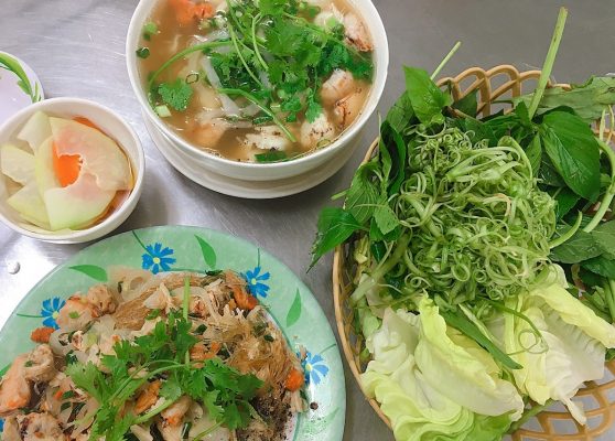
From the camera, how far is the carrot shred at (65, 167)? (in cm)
62.5 centimeters
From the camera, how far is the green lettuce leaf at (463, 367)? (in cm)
54.3 centimeters
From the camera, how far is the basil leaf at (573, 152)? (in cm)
58.6 centimeters
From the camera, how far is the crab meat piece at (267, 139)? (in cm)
61.5 centimeters
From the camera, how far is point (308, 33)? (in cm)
61.3 centimeters
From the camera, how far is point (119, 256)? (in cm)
62.9 centimeters
